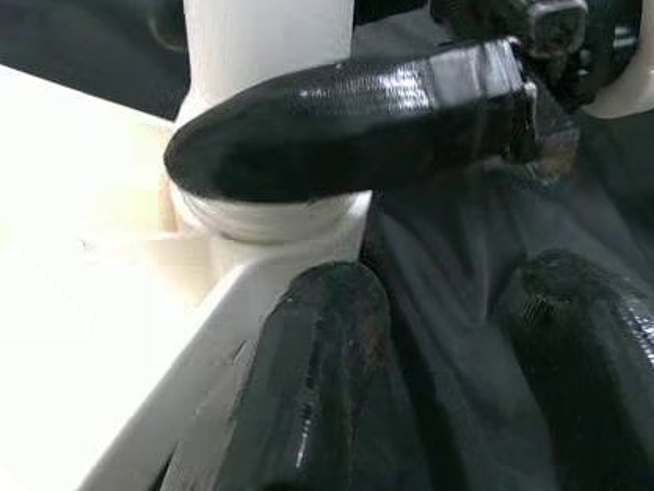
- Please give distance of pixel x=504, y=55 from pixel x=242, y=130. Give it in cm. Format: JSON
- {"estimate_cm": 4.8}
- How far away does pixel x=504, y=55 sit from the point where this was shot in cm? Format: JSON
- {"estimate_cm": 11.0}
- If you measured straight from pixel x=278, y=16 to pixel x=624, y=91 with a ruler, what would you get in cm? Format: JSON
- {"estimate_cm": 7.7}
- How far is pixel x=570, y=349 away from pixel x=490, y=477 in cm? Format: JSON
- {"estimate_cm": 10.3}
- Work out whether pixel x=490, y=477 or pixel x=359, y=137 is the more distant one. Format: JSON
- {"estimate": "pixel x=490, y=477"}
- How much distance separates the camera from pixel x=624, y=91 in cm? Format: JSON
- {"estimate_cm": 13.4}
